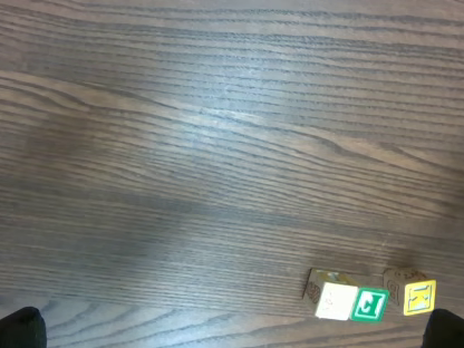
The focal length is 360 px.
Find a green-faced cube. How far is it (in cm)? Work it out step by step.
Pixel: (373, 297)
Opposite edges: (366, 321), (374, 288)
Size in the image = sqrt((374 - 366)^2 + (321 - 288)^2) = 34 px
True size ≈ 2.9 cm
Depth = focal length * true size / size in the image = 360 * 2.9 / 34 = 30.7 cm
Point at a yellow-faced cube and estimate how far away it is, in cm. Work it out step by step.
Pixel: (409, 286)
Opposite edges: (409, 268), (409, 315)
Size in the image = 315 - 268 = 47 px
True size ≈ 4.3 cm
Depth = focal length * true size / size in the image = 360 * 4.3 / 47 = 32.9 cm
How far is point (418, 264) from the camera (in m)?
0.336
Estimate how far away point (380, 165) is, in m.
0.305
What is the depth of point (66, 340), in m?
0.284
